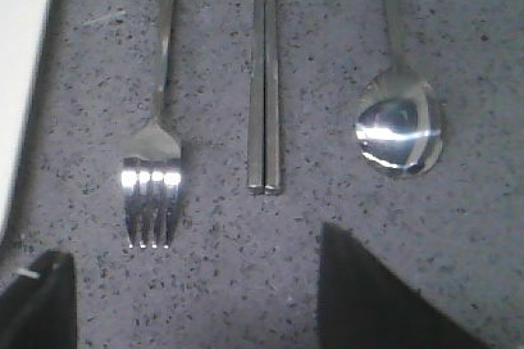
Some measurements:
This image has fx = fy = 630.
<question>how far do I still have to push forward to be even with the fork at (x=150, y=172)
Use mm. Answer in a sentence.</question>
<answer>Along the gripper's pointing direction, the fork at (x=150, y=172) lies ahead of the fingertips by 145 mm.</answer>
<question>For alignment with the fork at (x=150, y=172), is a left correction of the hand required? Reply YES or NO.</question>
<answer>YES.</answer>
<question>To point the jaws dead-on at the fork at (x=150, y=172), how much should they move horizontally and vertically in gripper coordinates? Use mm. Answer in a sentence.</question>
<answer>The in-plane displacement from the gripper axis to the fork at (x=150, y=172) amounts to 20 mm to the left and 44 mm down.</answer>
